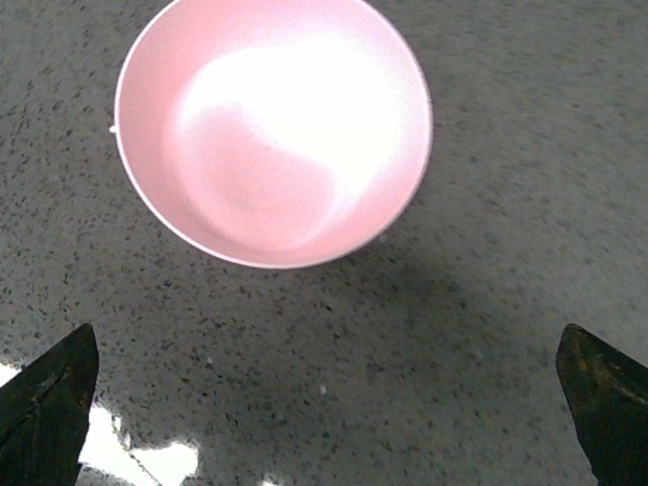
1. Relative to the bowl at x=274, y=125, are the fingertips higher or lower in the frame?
Lower
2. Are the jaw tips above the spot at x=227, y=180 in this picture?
No
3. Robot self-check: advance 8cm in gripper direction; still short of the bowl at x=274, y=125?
Yes
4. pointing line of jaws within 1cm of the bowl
No
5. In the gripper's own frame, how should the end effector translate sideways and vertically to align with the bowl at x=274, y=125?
Left: 0.7cm, down: 2.4cm
